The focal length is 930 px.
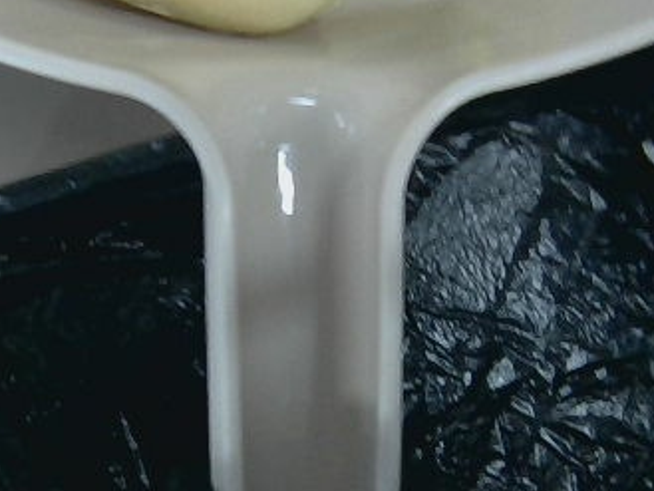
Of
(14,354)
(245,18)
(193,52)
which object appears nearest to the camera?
(193,52)

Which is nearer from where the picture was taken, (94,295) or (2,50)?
(2,50)

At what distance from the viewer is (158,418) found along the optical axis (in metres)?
0.267

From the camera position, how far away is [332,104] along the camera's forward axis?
0.154m

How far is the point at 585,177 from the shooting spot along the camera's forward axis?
0.273m

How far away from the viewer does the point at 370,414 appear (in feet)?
0.474

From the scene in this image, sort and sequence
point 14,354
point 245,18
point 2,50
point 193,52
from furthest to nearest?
point 14,354
point 245,18
point 193,52
point 2,50

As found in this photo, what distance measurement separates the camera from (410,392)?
0.268 m

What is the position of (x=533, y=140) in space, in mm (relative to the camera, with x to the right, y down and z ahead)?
(58, -30, 273)

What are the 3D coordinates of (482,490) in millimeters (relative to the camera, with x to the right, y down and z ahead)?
(44, 70, 269)

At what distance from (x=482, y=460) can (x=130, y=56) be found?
16.7 cm

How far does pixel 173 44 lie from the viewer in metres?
0.170

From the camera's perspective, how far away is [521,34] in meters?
0.166

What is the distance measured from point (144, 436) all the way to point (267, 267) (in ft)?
0.443

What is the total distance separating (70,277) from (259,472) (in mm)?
136

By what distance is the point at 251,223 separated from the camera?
0.487 ft

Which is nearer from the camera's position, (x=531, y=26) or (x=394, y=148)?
(x=394, y=148)

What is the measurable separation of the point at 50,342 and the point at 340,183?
0.144 m

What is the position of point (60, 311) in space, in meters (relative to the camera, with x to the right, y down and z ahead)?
(-0.077, 0.019, 0.264)

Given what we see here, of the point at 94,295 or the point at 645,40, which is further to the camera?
the point at 94,295

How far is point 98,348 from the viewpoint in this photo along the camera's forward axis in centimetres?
26.5
